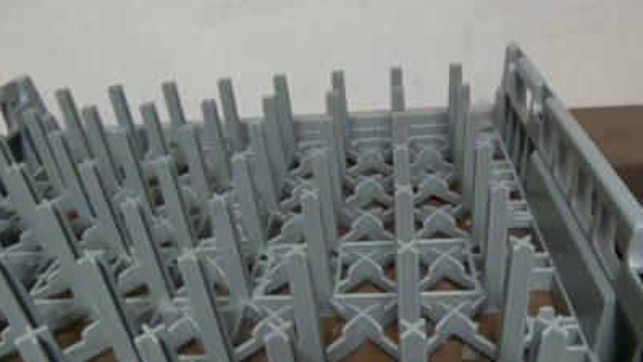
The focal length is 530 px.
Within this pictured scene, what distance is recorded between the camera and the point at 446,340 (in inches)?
11.80

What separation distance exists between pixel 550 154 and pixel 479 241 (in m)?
0.078

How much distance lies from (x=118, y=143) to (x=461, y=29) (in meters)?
0.360

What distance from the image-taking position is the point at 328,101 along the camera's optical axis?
0.455m

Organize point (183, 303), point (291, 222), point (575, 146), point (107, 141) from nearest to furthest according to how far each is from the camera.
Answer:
1. point (575, 146)
2. point (183, 303)
3. point (291, 222)
4. point (107, 141)

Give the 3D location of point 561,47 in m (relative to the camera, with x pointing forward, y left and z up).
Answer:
(0.555, -0.257, 0.143)

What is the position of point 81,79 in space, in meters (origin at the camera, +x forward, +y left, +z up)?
(0.621, 0.274, 0.115)

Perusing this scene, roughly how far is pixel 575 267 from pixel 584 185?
4.8cm

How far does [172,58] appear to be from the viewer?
600 millimetres

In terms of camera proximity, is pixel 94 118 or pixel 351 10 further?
pixel 351 10

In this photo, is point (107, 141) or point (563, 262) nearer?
point (563, 262)

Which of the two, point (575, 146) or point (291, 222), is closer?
point (575, 146)

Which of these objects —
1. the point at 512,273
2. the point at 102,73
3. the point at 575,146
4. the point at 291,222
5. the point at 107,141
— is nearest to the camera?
the point at 512,273

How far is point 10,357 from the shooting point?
0.327 m

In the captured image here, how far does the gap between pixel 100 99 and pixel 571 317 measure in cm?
55.2

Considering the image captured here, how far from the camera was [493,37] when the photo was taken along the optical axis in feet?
1.829

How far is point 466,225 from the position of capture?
39.5 cm

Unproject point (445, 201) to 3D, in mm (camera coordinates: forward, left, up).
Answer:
(421, -100, -17)

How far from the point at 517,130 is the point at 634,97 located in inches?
9.10

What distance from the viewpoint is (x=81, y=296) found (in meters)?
0.349

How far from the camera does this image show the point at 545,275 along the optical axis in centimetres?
32.6

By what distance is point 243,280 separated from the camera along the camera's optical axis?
1.083ft

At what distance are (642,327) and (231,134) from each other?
385 millimetres
